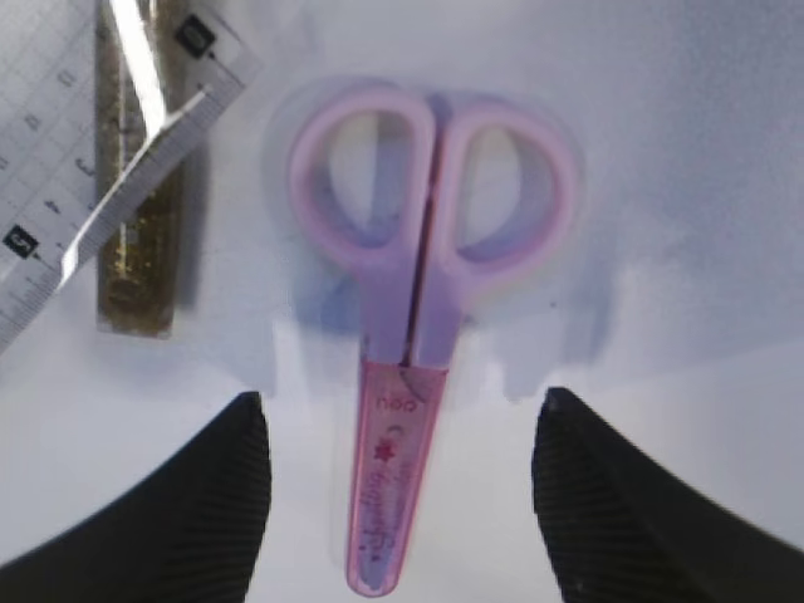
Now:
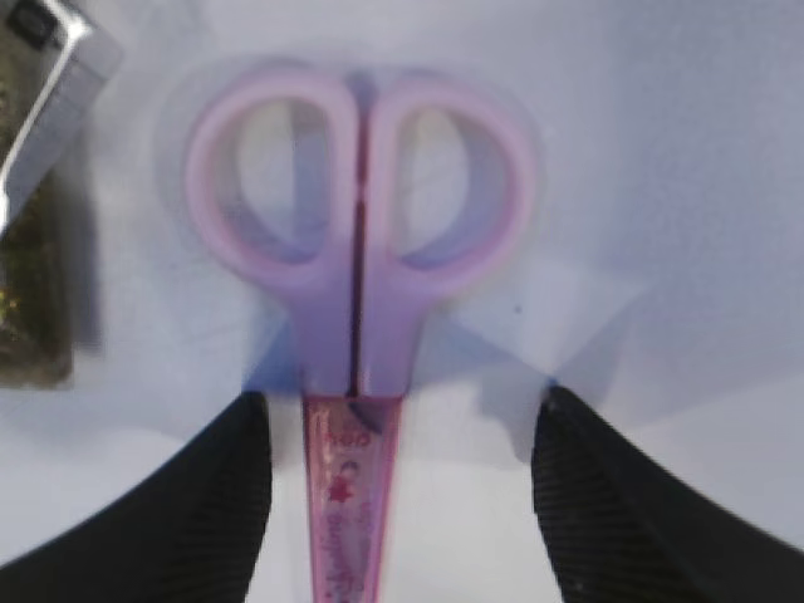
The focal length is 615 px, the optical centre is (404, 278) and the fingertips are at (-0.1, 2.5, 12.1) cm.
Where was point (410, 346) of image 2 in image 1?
[458, 328]
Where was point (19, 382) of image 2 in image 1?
[129, 327]
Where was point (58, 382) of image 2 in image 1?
[160, 331]
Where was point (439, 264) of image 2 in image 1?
[489, 258]
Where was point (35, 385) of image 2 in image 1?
[142, 331]
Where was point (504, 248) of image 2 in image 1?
[546, 248]
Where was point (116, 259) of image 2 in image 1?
[221, 232]
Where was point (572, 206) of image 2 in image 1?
[608, 217]
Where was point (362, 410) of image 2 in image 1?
[411, 380]
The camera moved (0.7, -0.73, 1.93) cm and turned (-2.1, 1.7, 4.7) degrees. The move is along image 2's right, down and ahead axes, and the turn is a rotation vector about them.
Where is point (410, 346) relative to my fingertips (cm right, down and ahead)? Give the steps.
Same point in image 1: (458, 328)
Lens distortion: small
Corrected for the turn = (458, 328) rotated by (2.1, -1.7, -4.7) degrees = (443, 301)
Parallax in y = 301 - 346 = -45 px
Pixels from centre = 301 - 278 = 23 px
Depth = (focal length · move down - pixels from centre · move ahead) / parallax = (615 · (-0.73) - 23 · 1.93) / (-45) = (-448.95 - 44.39) / (-45) = -493.34 / (-45) = 11.0 cm
Right of the camera = (x - centre x) · depth / focal length = (410 - 404) · 11.0 / 615 = 0.1 cm
Down from the camera = (y - centre y) · depth / focal length = (346 - 278) · 11.0 / 615 = 1.2 cm
From the fingertips = (right, down, depth) - fingertips = (0.1, 1.2, 11.0) - (-0.1, 2.5, 12.1) = (0.2, -1.3, -1.1) cm
Between the fingers? maybe
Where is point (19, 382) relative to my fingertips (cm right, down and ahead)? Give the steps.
Same point in image 1: (129, 327)
Lens distortion: small
Corrected for the turn = (129, 327) rotated by (2.1, -1.7, -4.7) degrees = (112, 328)
Parallax in x = 112 - 19 = 93 px
Pixels from centre = 112 - 404 = -292 px
Depth = (focal length · move right - pixels from centre · move ahead) / parallax = (615 · 0.7 - (-292) · 1.93) / 93 = (430.5 - (-563.56)) / 93 = 994.06 / 93 = 10.7 cm
Right of the camera = (x - centre x) · depth / focal length = (19 - 404) · 10.7 / 615 = -6.7 cm
Down from the camera = (y - centre y) · depth / focal length = (382 - 278) · 10.7 / 615 = 1.8 cm
From the fingertips = (right, down, depth) - fingertips = (-6.7, 1.8, 10.7) - (-0.1, 2.5, 12.1) = (-6.6, -0.7, -1.4) cm
Between the fingers? no
